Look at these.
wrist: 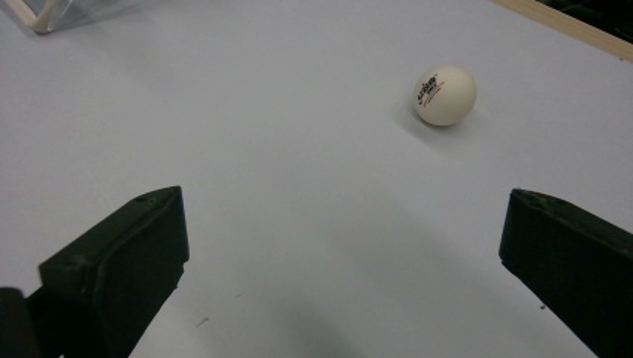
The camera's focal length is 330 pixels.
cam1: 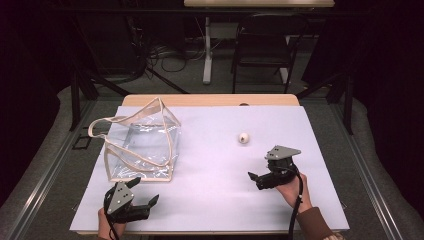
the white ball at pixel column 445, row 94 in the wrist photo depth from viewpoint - 201 mm.
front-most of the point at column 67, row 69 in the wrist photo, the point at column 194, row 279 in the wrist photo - The point at column 194, row 279 in the wrist photo.
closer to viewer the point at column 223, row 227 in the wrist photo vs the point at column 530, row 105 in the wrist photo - The point at column 223, row 227 in the wrist photo.
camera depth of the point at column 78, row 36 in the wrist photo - 251 mm.
